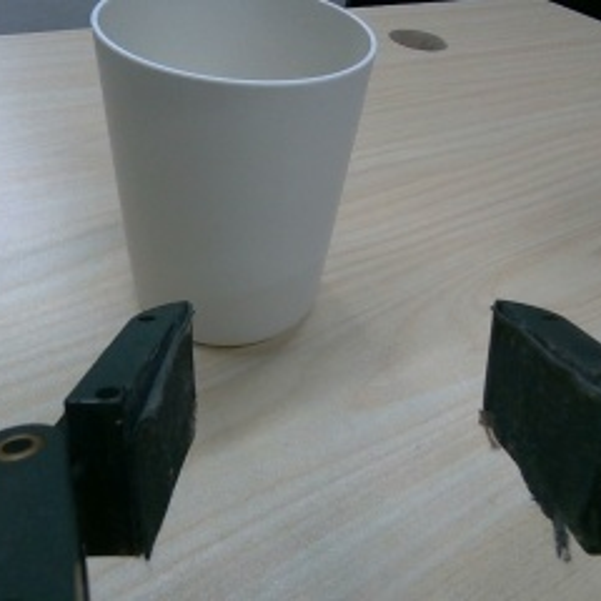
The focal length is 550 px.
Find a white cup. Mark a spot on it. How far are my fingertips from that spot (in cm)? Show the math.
Where the fingertips would meet: pixel (344, 336), depth ≈ 11.4 cm
White cup: pixel (269, 131), depth ≈ 12.8 cm
Ahead = object depth − fingertip depth = 12.8 − 11.4 = 1.4 cm
Right of the fingertips ≈ -1.6 cm
Down from the fingertips ≈ -4.7 cm
Distance = √(ahead² + right² + down²) = √(1.4² + (-1.6)² + (-4.7)²) = 5.2 cm
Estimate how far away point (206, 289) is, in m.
0.167
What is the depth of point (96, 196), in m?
0.246
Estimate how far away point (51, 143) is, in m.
0.274
